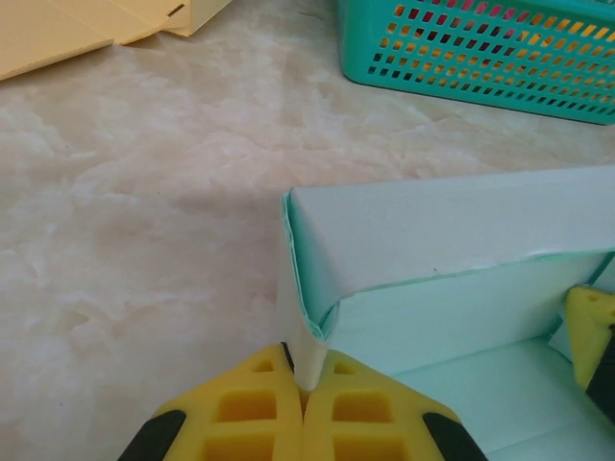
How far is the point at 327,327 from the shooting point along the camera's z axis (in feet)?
0.232

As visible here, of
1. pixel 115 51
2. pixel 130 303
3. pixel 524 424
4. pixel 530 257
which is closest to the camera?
pixel 530 257

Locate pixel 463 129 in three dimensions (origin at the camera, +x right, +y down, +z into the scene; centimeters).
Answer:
(13.9, -8.9, 32.0)

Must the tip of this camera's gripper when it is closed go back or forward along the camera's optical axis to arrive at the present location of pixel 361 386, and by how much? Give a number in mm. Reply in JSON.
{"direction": "back", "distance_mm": 21}

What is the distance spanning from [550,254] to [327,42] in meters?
0.335

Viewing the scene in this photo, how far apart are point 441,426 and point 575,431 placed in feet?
0.468

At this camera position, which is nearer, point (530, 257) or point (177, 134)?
point (530, 257)

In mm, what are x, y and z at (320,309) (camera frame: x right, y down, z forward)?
(4, 14, 72)

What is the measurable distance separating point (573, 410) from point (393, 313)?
10.0 cm

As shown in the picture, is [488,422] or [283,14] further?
[283,14]

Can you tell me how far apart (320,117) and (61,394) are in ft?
0.784

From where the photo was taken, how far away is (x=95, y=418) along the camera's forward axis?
0.156m

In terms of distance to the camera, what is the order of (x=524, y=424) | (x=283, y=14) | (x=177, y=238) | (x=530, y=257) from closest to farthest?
(x=530, y=257)
(x=524, y=424)
(x=177, y=238)
(x=283, y=14)

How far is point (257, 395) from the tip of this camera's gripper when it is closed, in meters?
0.025

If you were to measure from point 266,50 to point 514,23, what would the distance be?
194 millimetres

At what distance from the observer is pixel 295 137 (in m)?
0.276

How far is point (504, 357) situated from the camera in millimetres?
177

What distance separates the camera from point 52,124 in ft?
0.789

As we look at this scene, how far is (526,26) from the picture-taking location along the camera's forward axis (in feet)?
0.863

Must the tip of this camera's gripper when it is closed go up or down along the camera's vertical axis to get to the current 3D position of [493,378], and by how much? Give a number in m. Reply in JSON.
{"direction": "down", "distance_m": 0.031}

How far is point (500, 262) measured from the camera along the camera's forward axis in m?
0.079

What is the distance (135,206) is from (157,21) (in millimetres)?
198

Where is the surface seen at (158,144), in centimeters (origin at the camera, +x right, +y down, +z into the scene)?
(-9.4, -5.9, 24.8)

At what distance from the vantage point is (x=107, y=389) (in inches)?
6.43

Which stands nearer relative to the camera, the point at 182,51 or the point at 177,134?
the point at 177,134

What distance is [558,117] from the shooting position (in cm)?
35.9

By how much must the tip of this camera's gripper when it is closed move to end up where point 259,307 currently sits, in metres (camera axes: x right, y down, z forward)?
(-0.022, 0.004, 0.104)
